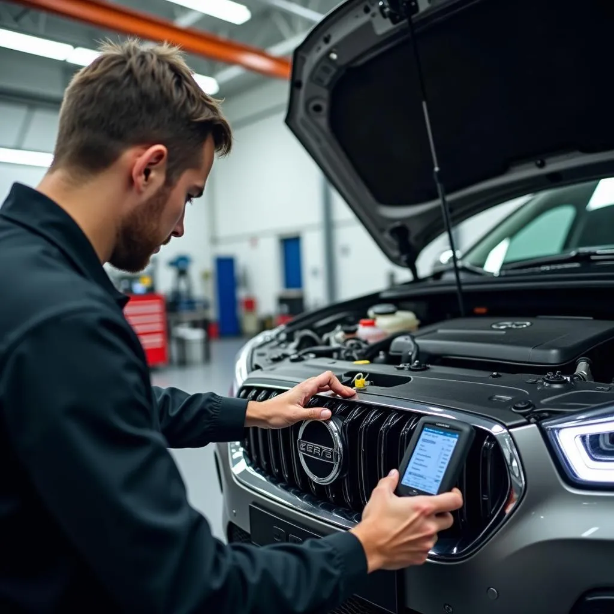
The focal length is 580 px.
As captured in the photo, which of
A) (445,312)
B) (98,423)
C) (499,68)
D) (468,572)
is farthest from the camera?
(445,312)

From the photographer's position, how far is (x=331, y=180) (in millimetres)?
2271

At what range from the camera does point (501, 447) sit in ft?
3.27

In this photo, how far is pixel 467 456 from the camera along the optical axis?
104 centimetres

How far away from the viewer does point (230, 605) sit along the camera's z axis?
73 cm

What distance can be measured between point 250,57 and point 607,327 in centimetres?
699

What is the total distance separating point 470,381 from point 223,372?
5450 mm

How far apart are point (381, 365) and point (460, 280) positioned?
679 millimetres

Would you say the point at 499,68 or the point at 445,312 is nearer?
the point at 499,68

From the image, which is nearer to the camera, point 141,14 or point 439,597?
point 439,597

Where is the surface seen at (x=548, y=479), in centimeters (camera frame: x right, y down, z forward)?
(40, 28, 95)

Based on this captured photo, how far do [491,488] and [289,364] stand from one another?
0.74 metres

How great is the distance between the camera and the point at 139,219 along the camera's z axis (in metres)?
0.89

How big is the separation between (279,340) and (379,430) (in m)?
0.95

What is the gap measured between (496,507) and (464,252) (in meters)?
1.65

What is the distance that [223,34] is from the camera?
8617 mm

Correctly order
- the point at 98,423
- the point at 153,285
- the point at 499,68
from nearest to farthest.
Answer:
the point at 98,423 → the point at 499,68 → the point at 153,285

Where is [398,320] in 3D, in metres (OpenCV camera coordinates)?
(0.31, 0.05, 1.97)

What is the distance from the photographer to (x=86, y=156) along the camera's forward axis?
2.76 feet

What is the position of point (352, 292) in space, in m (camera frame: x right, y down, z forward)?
(0.76, -0.24, 9.55)

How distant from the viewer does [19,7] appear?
5301 millimetres

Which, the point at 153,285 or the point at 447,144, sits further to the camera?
the point at 153,285

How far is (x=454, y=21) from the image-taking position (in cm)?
170
